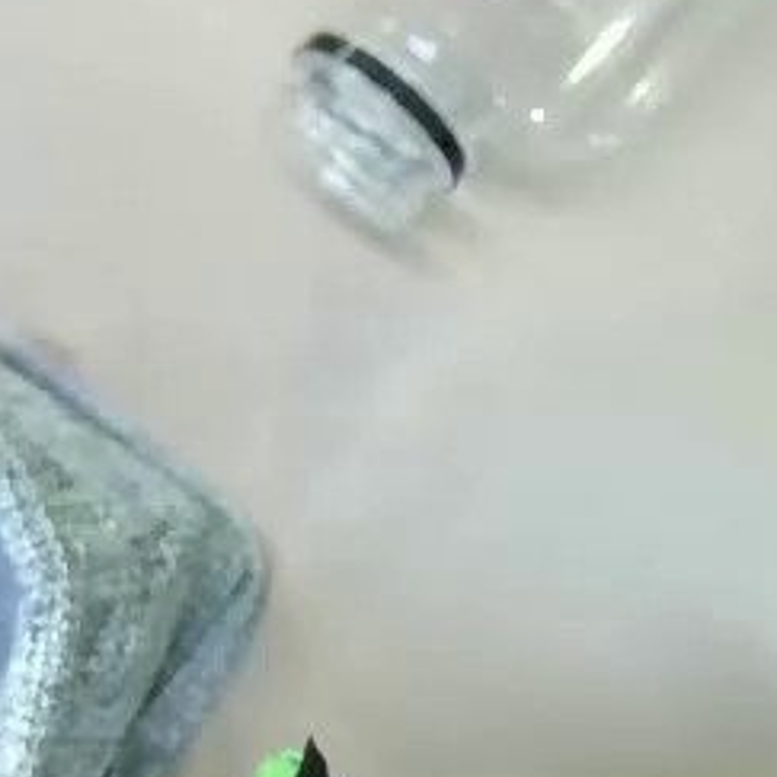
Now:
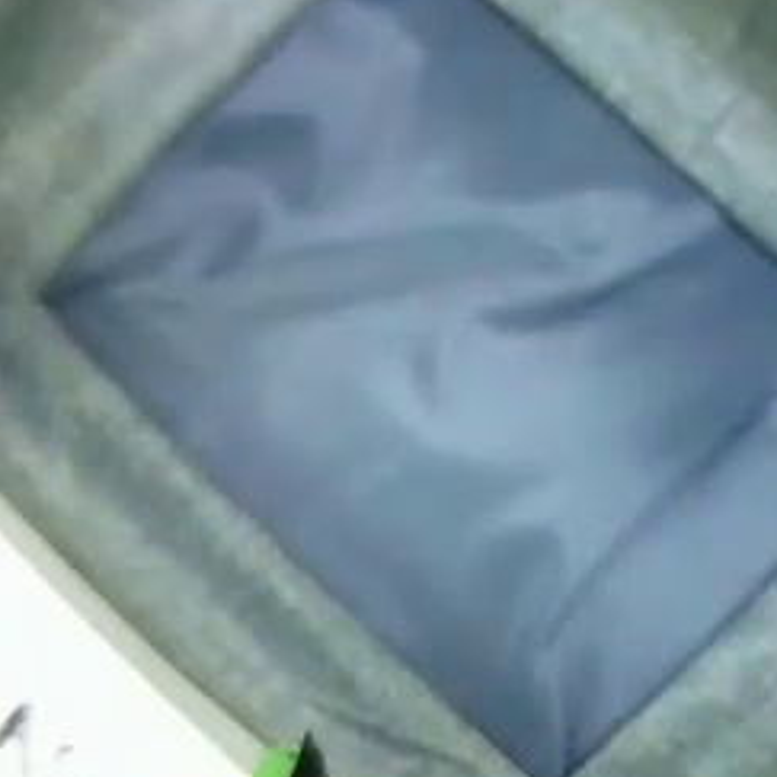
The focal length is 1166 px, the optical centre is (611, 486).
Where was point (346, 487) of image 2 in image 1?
out of view
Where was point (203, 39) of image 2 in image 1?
out of view
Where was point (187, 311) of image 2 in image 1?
out of view
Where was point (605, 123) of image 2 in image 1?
out of view
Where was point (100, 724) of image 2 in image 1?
out of view
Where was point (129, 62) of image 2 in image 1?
out of view
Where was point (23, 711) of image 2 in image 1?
out of view
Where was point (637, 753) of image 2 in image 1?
out of view
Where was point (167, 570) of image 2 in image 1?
out of view
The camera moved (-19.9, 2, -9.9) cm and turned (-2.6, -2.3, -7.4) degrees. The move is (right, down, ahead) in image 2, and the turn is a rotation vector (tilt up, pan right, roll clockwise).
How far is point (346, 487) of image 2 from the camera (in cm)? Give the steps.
Match in image 1: out of view, so can't triangulate
Estimated depth ≈ 31.7 cm
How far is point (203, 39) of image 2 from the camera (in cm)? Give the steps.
Match in image 1: out of view, so can't triangulate
Estimated depth ≈ 30.2 cm
